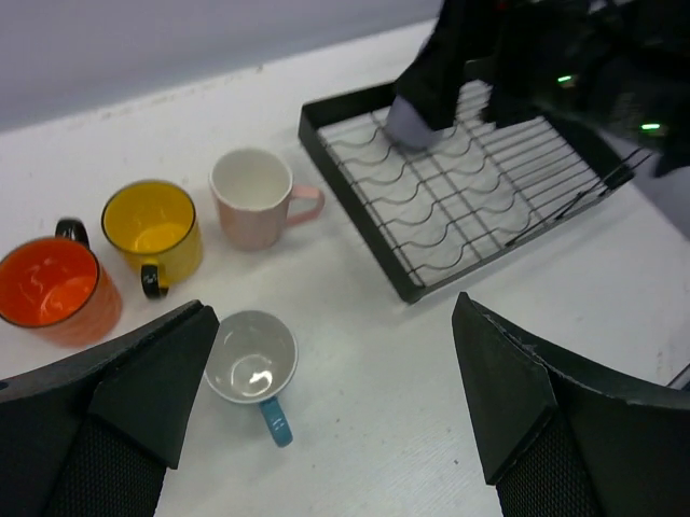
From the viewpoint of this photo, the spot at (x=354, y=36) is 29.3 inches away.
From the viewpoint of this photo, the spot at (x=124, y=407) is 3.6 inches away.
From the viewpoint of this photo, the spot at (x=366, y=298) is 20.0 inches away.
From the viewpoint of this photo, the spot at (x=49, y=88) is 21.2 inches away.
